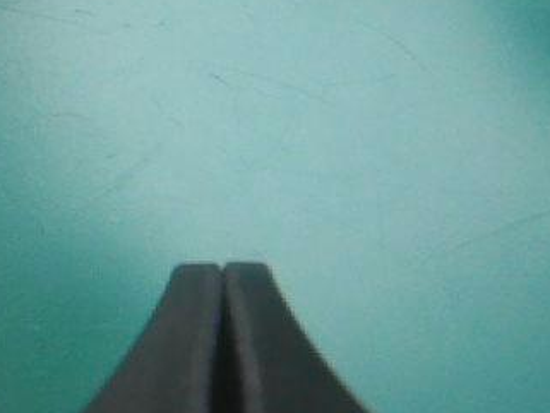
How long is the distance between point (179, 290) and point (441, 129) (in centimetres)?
26.8

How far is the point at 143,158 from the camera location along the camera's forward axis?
0.334 meters

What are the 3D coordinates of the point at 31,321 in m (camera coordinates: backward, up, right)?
(-0.322, -0.043, -0.092)

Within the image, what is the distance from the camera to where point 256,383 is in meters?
0.088

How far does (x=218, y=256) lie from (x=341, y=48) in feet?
0.330

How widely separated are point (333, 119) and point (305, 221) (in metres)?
0.044

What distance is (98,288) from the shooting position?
1.075 feet

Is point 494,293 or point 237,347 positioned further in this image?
point 494,293

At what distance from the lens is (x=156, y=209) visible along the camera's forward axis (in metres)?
0.333

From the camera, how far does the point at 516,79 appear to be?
1.202 ft

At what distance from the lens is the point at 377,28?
35.6 centimetres

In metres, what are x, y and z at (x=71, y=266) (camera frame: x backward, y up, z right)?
(-0.326, -0.023, -0.078)

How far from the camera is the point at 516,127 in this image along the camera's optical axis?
36.4 cm

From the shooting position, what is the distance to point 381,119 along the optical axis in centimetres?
35.4

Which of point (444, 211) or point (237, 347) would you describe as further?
point (444, 211)

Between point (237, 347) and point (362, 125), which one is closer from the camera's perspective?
point (237, 347)

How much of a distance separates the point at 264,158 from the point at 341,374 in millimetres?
89

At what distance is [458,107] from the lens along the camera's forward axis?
36.0 centimetres

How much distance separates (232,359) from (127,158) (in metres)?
0.245

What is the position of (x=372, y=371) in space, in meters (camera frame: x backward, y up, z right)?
(-0.346, -0.063, 0.038)

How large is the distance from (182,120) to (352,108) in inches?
2.79
